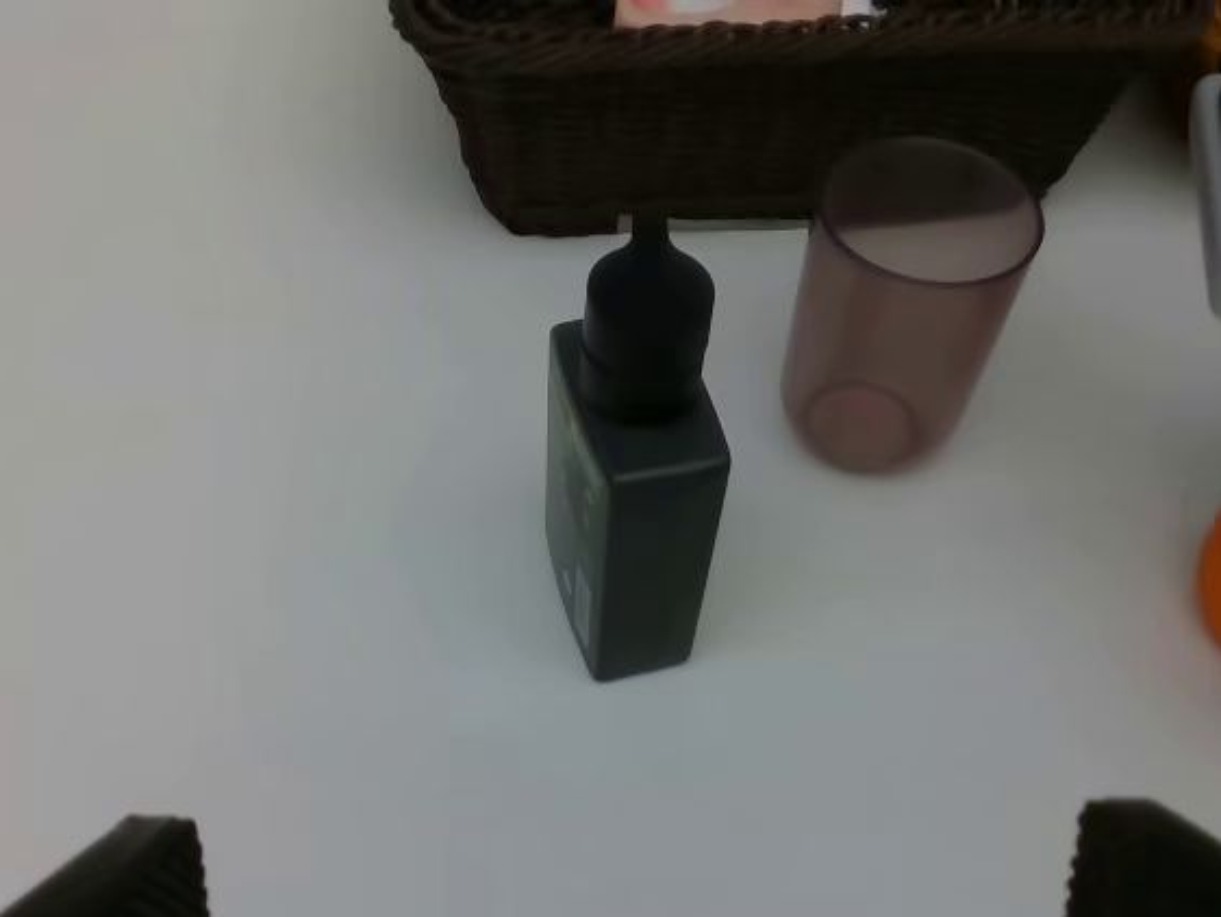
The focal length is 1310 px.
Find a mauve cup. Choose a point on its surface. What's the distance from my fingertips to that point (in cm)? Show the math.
Where the fingertips would meet: at (636, 849), depth ~ 12.4 cm
Mauve cup: at (924, 229), depth ~ 41.4 cm
Forward = object depth - fingertip depth = 41.4 - 12.4 = 29.0 cm
Right of the fingertips ~ 9.8 cm
Down from the fingertips ~ -12.4 cm
Total distance = sqrt(forward**2 + right**2 + down**2) = sqrt(29.0**2 + 9.8**2 + (-12.4)**2) = 33.0 cm
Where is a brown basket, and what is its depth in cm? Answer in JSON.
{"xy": [592, 120], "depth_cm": 47.0}
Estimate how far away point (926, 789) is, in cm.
39.6
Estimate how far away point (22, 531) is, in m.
0.434
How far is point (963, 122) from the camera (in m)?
0.493
